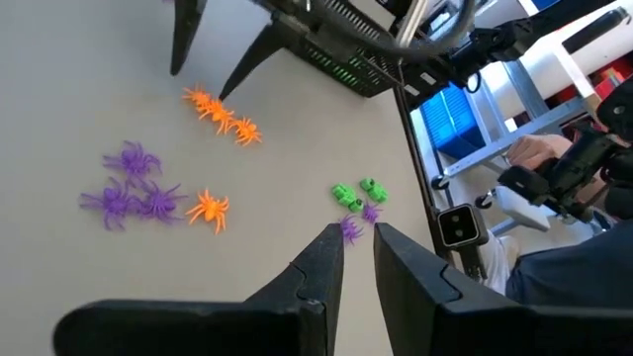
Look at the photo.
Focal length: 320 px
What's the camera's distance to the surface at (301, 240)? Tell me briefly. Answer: The z-distance from the camera to the surface at (301, 240) is 27.2 centimetres.
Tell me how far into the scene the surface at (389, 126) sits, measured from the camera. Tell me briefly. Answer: The camera sees the surface at (389, 126) at a depth of 45.6 centimetres.
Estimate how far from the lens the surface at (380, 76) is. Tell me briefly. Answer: The surface at (380, 76) lies at roughly 41.2 centimetres from the camera.
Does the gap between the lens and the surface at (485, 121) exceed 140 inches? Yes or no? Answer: No.
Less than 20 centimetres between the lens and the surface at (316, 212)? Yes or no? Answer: No.
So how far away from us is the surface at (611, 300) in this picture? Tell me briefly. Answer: Along the camera's viewing axis, the surface at (611, 300) is 76.2 centimetres out.
